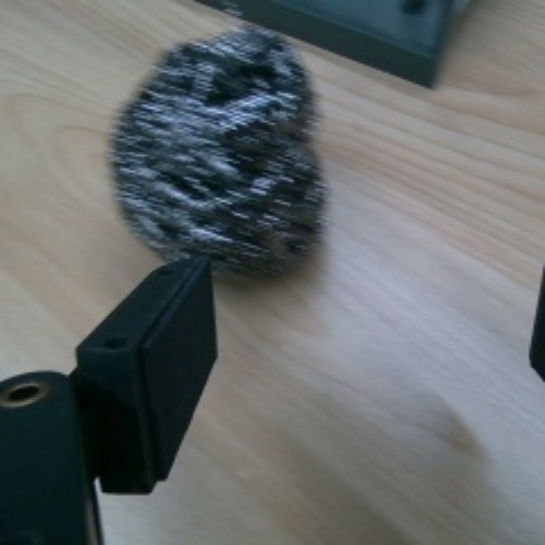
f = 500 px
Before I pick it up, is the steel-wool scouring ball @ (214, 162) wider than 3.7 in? nope
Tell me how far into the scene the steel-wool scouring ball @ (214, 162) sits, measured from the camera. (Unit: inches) approximately 4.5 in
